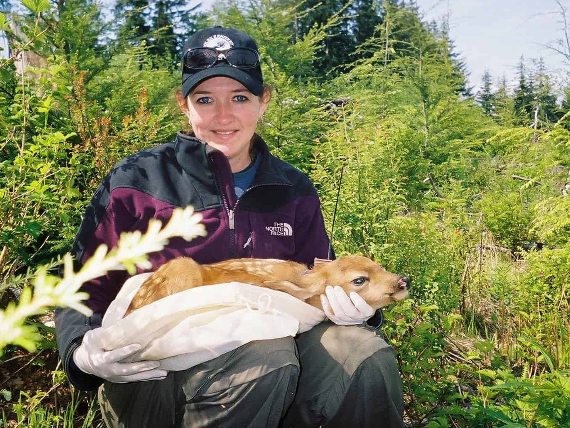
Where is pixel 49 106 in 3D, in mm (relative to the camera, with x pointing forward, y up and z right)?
(3169, 610, -1335)

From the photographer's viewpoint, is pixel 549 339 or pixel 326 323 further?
pixel 549 339

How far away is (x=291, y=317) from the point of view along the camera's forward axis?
2.22 meters

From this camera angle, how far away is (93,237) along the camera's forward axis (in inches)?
98.8

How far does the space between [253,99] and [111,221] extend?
38.0 inches

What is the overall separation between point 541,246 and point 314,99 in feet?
14.4

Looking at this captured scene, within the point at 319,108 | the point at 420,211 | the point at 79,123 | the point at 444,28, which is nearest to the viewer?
the point at 79,123

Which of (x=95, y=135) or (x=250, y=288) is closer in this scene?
(x=250, y=288)

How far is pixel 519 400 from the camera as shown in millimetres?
2322

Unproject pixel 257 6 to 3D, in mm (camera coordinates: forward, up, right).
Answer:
(10047, 3827, -492)

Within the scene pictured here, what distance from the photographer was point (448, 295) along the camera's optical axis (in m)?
4.10

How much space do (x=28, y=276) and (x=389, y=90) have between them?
12328mm

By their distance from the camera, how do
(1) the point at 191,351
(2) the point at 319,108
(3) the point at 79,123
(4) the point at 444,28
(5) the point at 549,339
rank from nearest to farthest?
(1) the point at 191,351
(5) the point at 549,339
(3) the point at 79,123
(2) the point at 319,108
(4) the point at 444,28

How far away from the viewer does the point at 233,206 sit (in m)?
2.75

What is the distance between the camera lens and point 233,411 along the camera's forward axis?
209 centimetres

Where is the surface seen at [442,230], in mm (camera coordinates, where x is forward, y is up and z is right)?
(5520, -170, 1633)

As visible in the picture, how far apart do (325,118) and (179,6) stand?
17.9m

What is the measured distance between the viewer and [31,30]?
2408 mm

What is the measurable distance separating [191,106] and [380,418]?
177cm

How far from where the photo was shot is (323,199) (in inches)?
209

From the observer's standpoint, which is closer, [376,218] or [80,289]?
[80,289]

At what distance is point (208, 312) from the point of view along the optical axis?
2.09m

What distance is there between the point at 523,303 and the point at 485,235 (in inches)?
95.1
